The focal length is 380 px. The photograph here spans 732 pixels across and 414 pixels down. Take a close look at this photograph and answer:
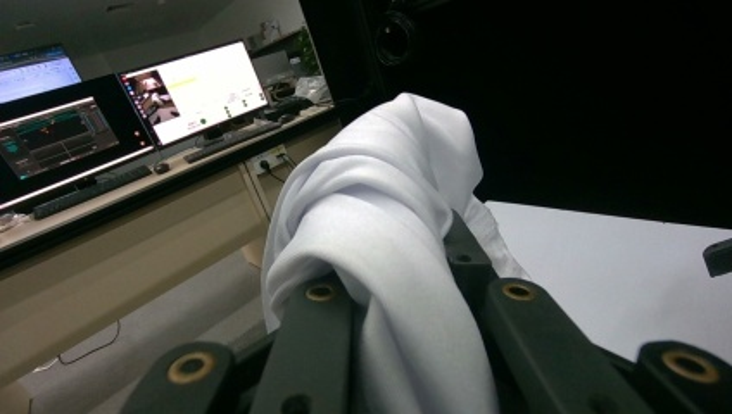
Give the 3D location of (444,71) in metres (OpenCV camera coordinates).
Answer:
(0.263, -0.455, 1.252)

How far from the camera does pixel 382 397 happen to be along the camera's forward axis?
2.60 inches

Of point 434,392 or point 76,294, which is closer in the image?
point 434,392

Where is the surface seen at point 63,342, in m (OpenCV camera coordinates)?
(-1.174, 0.524, 1.441)

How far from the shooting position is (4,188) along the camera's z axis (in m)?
1.470

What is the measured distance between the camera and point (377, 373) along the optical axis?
0.219 feet

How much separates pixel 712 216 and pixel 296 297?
3.650ft

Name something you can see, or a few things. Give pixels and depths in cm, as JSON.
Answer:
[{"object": "cloth", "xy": [380, 259], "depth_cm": 7.3}]

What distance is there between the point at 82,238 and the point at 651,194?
6.195 ft

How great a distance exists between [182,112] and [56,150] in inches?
20.81

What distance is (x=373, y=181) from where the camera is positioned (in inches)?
3.39

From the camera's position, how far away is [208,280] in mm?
2481

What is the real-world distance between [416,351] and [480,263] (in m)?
0.028

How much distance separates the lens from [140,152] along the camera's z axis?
68.64 inches

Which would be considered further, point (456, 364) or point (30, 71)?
point (30, 71)

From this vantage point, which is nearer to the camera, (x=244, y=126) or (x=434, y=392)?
(x=434, y=392)

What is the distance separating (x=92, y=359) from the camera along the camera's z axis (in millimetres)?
1994

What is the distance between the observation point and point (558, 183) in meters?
1.132
